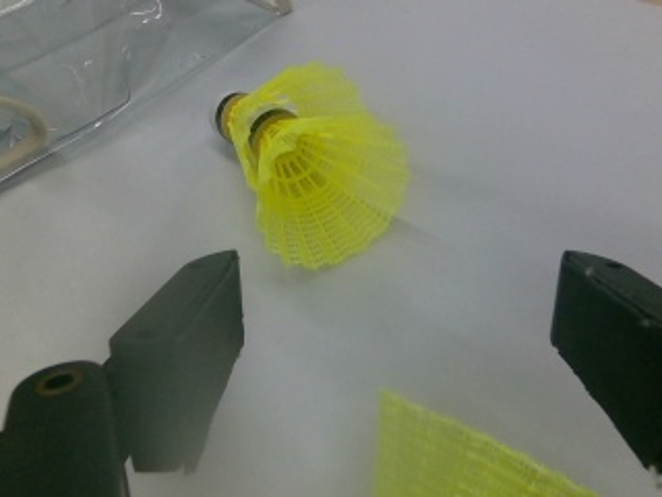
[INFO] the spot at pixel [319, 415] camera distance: 6.1 in
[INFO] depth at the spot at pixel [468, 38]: 10.6 in
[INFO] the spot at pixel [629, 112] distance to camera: 8.5 in
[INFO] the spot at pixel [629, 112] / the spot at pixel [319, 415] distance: 8.2 in
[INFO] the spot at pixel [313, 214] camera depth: 7.9 in
